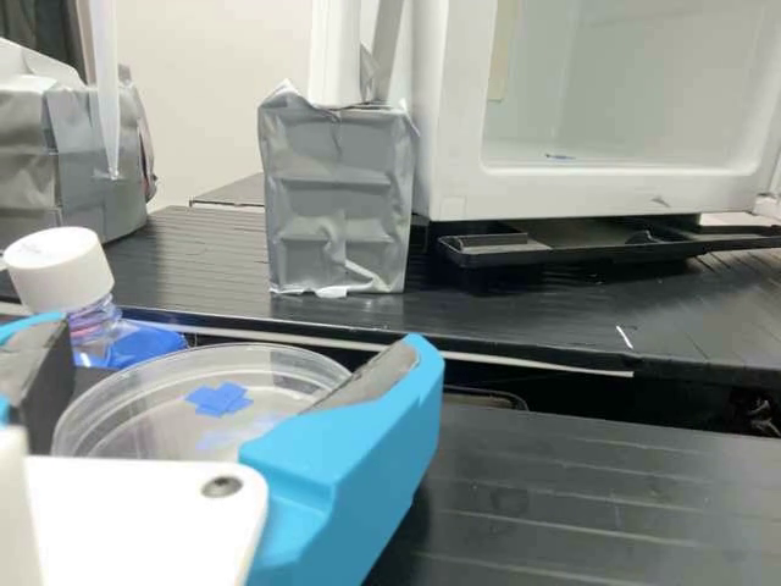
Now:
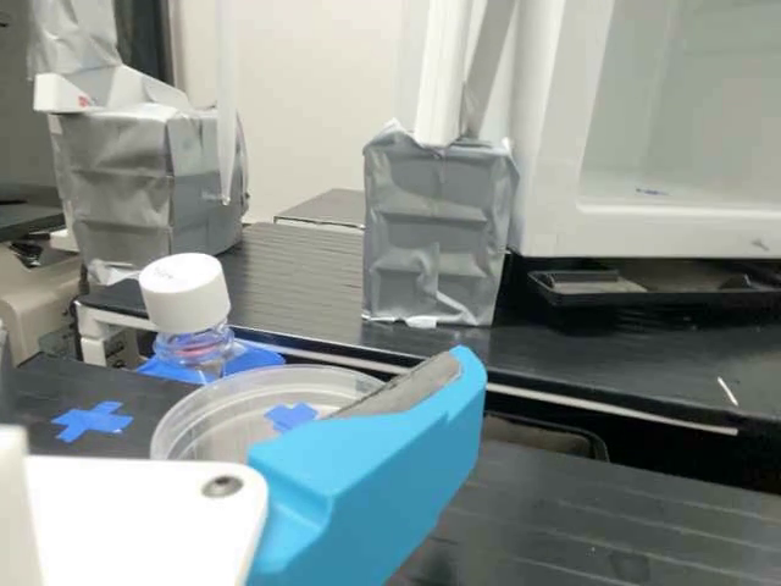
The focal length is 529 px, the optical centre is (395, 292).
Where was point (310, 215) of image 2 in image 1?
[229, 197]
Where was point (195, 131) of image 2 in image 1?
[82, 105]
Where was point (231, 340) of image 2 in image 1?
[118, 318]
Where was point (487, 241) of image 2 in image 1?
[392, 205]
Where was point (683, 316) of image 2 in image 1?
[591, 273]
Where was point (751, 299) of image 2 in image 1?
[652, 254]
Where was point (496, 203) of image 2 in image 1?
[397, 165]
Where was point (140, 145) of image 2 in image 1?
[17, 120]
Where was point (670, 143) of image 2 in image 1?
[582, 112]
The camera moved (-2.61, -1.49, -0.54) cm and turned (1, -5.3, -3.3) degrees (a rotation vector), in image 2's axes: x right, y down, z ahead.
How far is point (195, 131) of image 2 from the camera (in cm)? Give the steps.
Match in image 1: (82, 105)
Lens distortion: small
Without the rotation = (82, 105) rotated by (-1, 5.3, 3.3) degrees = (157, 108)
Disparity in x = 157 − 195 = -38 px
Pixels from centre = 157 − 395 = -238 px
Depth = (focal length × move right − pixels from centre × move ahead) ÷ disparity = (529 × (-2.61) − (-238) × (-0.54)) ÷ (-38) = (-1380.69 − 128.52) ÷ (-38) = -1509.21 ÷ (-38) = 39.7 cm
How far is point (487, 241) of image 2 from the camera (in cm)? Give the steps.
Match in image 1: (392, 205)
Lens distortion: small
Without the rotation = (392, 205) rotated by (-1, 5.3, 3.3) degrees = (446, 215)
Disparity in x = 446 − 487 = -41 px
Pixels from centre = 446 − 395 = 51 px
Depth = (focal length × move right − pixels from centre × move ahead) ÷ disparity = (529 × (-2.61) − 51 × (-0.54)) ÷ (-41) = (-1380.69 − (-27.54)) ÷ (-41) = -1353.15 ÷ (-41) = 33.0 cm
